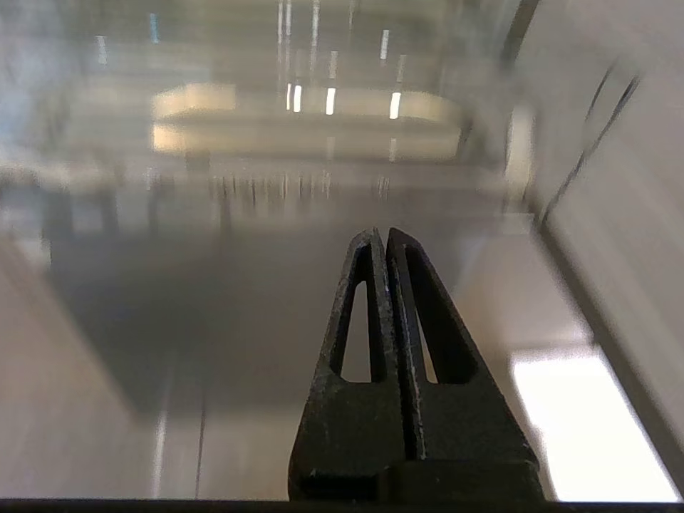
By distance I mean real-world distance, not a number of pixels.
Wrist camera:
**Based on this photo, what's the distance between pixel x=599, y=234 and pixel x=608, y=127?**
0.074 metres

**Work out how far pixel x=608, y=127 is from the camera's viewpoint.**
I'd say 0.316 metres.

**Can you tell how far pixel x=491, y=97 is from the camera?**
Close to 0.461 metres.

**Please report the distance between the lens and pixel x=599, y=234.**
Roughly 0.330 metres from the viewpoint.

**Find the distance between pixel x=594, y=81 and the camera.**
Maybe 0.325 metres.

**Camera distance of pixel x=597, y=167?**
Looks like 0.328 metres.

